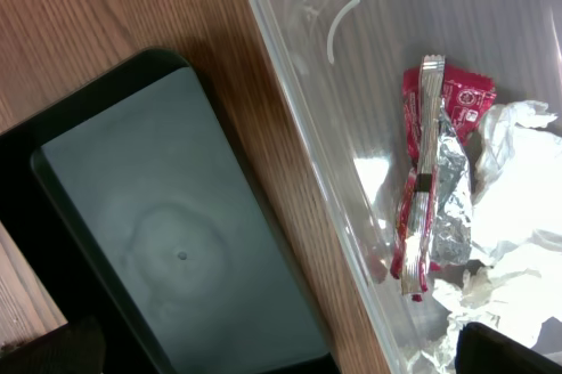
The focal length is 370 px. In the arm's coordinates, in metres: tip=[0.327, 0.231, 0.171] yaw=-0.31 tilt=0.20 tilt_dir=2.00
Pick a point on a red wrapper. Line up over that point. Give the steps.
Red wrapper: pixel (469, 89)
Where the gripper would land: (314, 178)
Error right in the image ≈ 0.081 m
Error up in the image ≈ 0.062 m
Image right, in the arm's axes = (cos(yaw), sin(yaw)) = (cos(-0.31), sin(-0.31)) = (0.952, -0.305)
Image up, in the arm's axes = (-sin(yaw), cos(yaw)) = (0.305, 0.952)
Move = error right × image right + error up × image up = 0.081 × (0.952, -0.305) + 0.062 × (0.305, 0.952) = (0.096, 0.034) m
Target = tip + move = (0.327, 0.231) + (0.096, 0.034) = (0.423, 0.265) m
Length of the move = √(0.096² + 0.034²) = 0.102 m
Already lined up (within 0.02 m)? 0.102 ≥ 0.02, so no
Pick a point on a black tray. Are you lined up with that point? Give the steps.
Black tray: pixel (48, 229)
Where the gripper would land: (314, 178)
Error right in the image ≈ -0.210 m
Error up in the image ≈ -0.048 m
Image right, in the arm's axes = (cos(yaw), sin(yaw)) = (cos(-0.31), sin(-0.31)) = (0.952, -0.305)
Image up, in the arm's axes = (-sin(yaw), cos(yaw)) = (0.305, 0.952)
Move = error right × image right + error up × image up = -0.210 × (0.952, -0.305) + (-0.048) × (0.305, 0.952) = (-0.215, 0.018) m
Target = tip + move = (0.327, 0.231) + (-0.215, 0.018) = (0.112, 0.249) m
Length of the move = √((-0.215)² + 0.018²) = 0.216 m
Lined up (within 0.02 m)? 0.216 ≥ 0.02, so no
